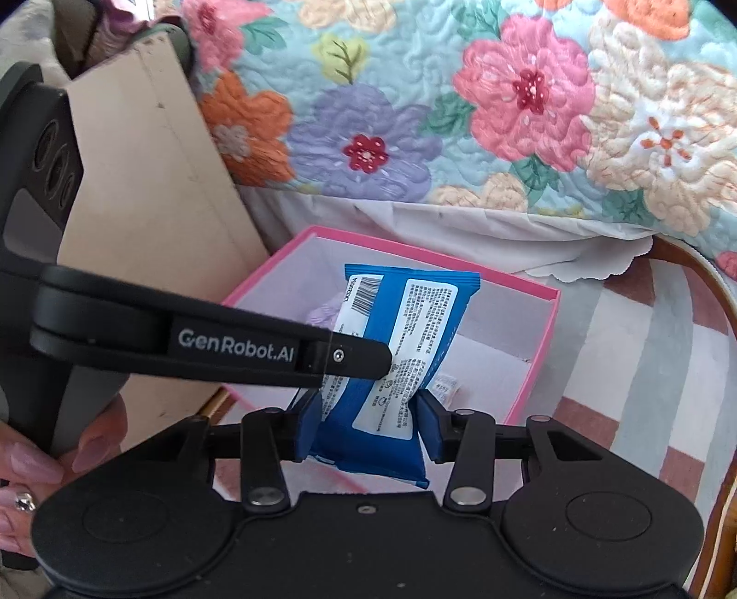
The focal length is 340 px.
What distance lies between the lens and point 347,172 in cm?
35.2

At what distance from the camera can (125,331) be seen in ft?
0.198

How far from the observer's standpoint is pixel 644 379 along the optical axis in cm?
26.1

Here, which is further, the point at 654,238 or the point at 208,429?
the point at 654,238

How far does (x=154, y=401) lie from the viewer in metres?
0.329

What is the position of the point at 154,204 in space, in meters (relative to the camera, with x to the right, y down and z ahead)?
(-0.201, -0.109, 0.268)

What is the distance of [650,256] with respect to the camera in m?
0.276

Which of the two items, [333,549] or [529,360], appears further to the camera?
[529,360]

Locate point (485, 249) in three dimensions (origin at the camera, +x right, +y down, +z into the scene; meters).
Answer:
(0.132, -0.078, 0.360)

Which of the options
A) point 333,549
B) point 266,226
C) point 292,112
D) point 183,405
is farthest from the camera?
point 266,226

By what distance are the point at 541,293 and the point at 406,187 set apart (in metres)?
0.185

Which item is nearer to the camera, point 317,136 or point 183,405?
point 317,136

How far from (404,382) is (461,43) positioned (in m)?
0.326

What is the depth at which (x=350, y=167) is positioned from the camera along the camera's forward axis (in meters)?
0.348

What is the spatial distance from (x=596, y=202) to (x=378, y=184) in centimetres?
22.7

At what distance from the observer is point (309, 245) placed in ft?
1.296

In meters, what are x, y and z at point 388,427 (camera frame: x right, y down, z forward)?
(0.009, 0.043, 0.132)

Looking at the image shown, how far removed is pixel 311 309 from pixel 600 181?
0.356 metres

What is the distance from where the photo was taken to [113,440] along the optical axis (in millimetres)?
91

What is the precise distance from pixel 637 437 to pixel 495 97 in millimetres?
352

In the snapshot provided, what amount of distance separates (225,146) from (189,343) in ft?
1.259

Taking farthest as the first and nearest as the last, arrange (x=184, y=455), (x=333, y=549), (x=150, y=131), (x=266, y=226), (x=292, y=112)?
(x=266, y=226)
(x=292, y=112)
(x=150, y=131)
(x=184, y=455)
(x=333, y=549)

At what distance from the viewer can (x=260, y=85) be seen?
28.6 cm
